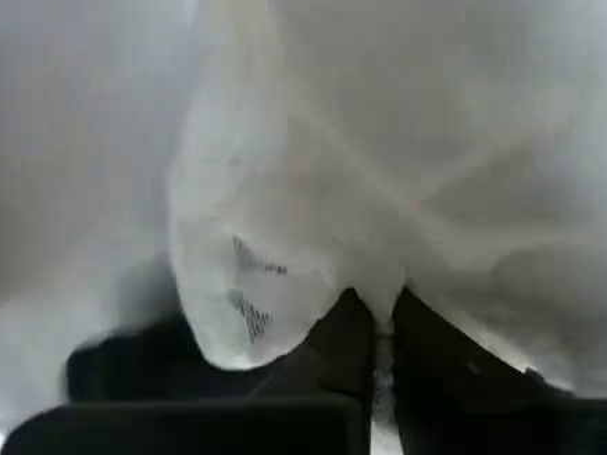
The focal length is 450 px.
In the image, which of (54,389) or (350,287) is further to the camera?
(54,389)

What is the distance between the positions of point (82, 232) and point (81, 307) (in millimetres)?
46

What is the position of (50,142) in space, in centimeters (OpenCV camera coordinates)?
(-9.8, -3.3, 18.3)

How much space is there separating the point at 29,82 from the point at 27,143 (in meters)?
0.025

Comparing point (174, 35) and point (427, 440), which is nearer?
point (427, 440)

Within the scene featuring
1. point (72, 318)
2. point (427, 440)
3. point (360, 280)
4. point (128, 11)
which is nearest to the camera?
point (427, 440)

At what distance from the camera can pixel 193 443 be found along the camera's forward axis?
3.6 centimetres

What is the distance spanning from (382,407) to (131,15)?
0.146m

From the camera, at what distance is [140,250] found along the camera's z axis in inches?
8.18

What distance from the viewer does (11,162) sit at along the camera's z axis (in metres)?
0.189

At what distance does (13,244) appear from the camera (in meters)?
0.210

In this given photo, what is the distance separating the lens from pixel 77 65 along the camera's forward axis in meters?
0.166

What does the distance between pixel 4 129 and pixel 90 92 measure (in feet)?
0.132

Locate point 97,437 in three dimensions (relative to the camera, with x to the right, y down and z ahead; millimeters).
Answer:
(-16, 17, 37)

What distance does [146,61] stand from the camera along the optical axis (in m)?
0.163

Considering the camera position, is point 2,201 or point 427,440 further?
point 2,201

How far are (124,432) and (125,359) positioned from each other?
0.383 feet

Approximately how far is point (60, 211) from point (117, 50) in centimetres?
7.8

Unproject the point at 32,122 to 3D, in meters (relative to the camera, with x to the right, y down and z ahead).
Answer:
(-0.103, -0.040, 0.179)

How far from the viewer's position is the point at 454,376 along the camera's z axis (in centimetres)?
6.2

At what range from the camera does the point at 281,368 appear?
68 millimetres

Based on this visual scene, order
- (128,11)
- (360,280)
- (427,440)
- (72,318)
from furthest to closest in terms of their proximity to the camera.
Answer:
(72,318)
(128,11)
(360,280)
(427,440)

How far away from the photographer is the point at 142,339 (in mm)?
145
